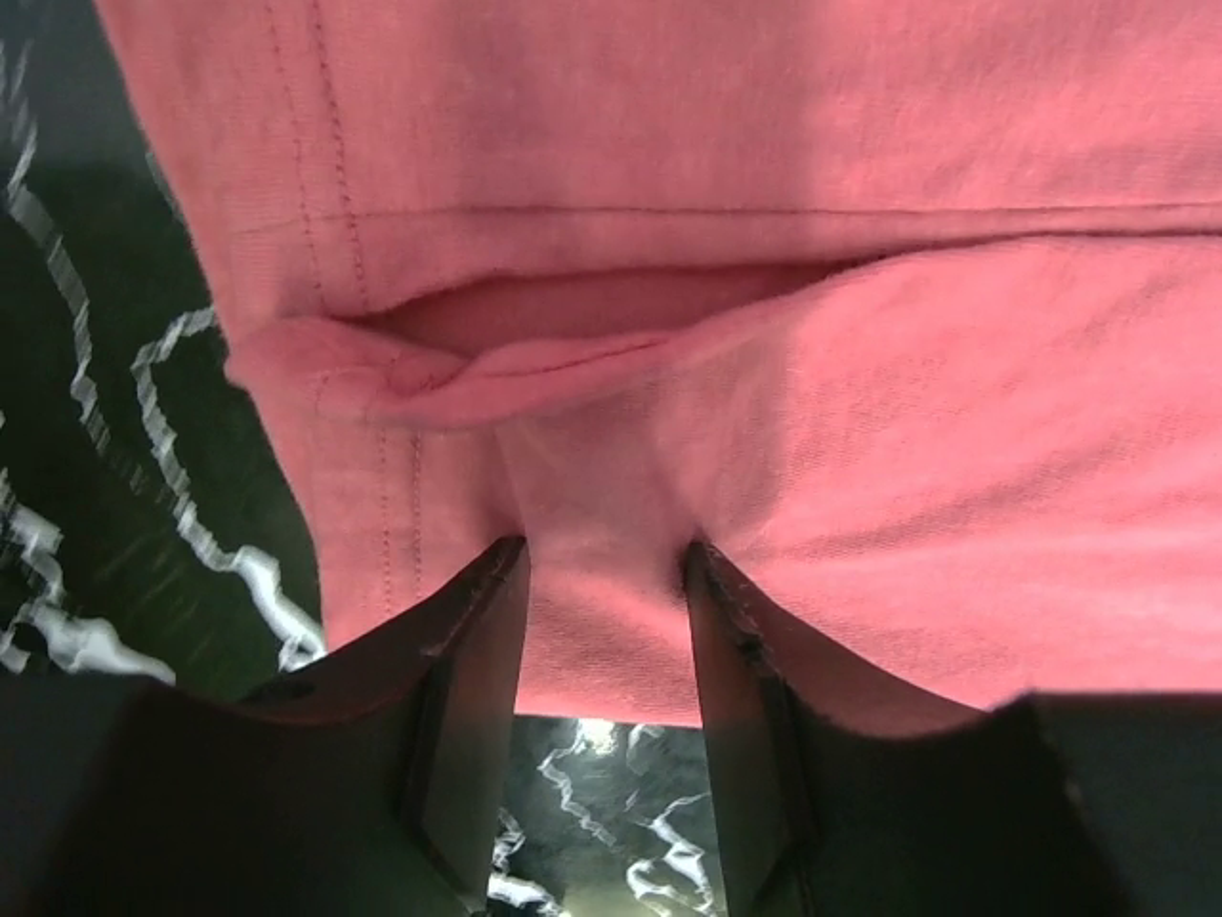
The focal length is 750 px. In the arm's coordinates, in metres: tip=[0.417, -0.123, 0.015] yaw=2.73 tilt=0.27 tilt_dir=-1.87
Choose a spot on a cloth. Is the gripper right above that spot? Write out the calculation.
Cloth: pixel (829, 287)
Where the gripper would land: (604, 562)
Gap right in the picture: about 0.034 m
Gap up in the picture: about 0.060 m
Picture right, in the arm's axes = (cos(yaw), sin(yaw)) = (cos(2.73), sin(2.73)) = (-0.916, 0.400)
Picture up, in the arm's axes = (-sin(yaw), cos(yaw)) = (-0.400, -0.916)
Move = gap right * picture right + gap up * picture up = 0.034 * (-0.916, 0.400) + 0.060 * (-0.400, -0.916) = (-0.055, -0.041) m
New position = tip + move = (0.417, -0.123) + (-0.055, -0.041) = (0.362, -0.164) m
Distance to move = sqrt((-0.055)^2 + (-0.041)^2) = 0.069 m
Lined up (within 0.02 m)? 0.069 >= 0.02, so no
